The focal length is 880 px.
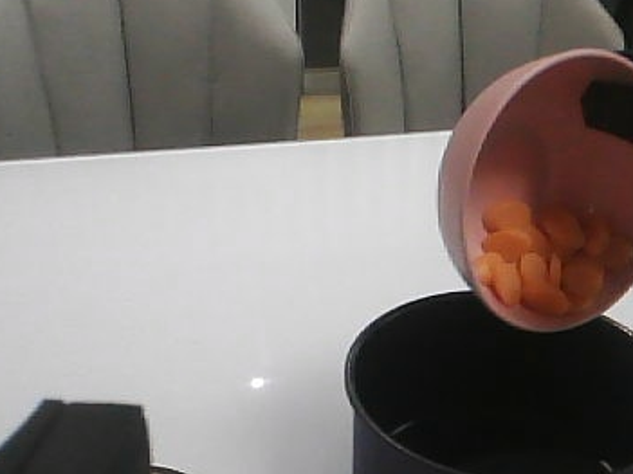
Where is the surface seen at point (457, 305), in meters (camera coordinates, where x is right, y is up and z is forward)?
(0.083, -0.040, 0.514)

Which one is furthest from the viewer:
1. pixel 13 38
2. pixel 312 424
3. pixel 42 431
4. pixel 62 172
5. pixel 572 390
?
pixel 13 38

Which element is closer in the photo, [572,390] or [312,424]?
[572,390]

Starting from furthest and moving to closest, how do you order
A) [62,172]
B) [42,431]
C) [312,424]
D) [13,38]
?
[13,38]
[62,172]
[312,424]
[42,431]

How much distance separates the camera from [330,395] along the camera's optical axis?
1.873ft

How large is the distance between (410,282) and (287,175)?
239mm

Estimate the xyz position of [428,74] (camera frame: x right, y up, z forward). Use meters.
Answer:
(0.183, 0.265, 1.442)

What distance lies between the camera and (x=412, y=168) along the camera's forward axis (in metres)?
0.919

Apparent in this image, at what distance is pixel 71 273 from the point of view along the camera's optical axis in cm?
72.4

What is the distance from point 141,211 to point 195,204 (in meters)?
0.049

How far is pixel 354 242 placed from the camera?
2.521 feet

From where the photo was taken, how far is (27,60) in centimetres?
131.3

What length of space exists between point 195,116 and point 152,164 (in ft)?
1.631

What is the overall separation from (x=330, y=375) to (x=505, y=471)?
14.1 centimetres

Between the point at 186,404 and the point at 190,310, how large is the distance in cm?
11.6

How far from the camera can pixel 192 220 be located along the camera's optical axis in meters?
0.809

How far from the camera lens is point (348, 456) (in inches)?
20.42

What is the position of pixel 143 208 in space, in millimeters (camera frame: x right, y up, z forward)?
(-156, 26, 832)

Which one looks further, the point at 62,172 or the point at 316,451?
the point at 62,172

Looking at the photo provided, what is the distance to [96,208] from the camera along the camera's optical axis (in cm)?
83.1

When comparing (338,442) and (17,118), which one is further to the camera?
(17,118)

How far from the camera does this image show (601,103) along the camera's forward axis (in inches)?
16.60

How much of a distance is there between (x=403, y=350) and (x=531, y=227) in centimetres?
11.2
